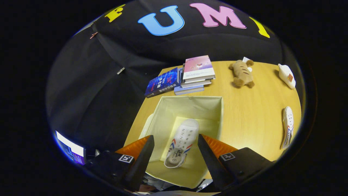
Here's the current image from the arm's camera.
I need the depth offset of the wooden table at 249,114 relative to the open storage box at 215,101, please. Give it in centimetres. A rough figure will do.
6

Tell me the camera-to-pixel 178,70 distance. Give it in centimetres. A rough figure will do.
55

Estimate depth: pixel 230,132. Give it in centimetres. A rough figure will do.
28

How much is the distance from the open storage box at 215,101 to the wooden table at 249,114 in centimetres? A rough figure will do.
22

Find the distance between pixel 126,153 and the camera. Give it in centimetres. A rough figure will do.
8

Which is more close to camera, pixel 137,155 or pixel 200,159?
pixel 137,155

